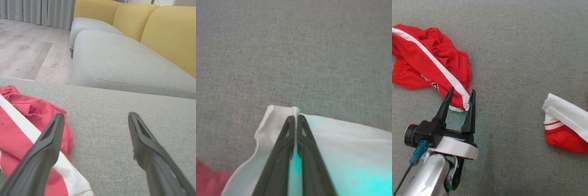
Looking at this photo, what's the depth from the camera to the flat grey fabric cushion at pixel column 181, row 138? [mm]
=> 262mm
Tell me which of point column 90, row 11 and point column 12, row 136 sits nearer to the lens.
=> point column 12, row 136
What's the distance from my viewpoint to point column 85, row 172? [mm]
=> 176mm
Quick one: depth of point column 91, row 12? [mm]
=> 2546mm
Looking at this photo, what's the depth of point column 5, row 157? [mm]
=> 140mm
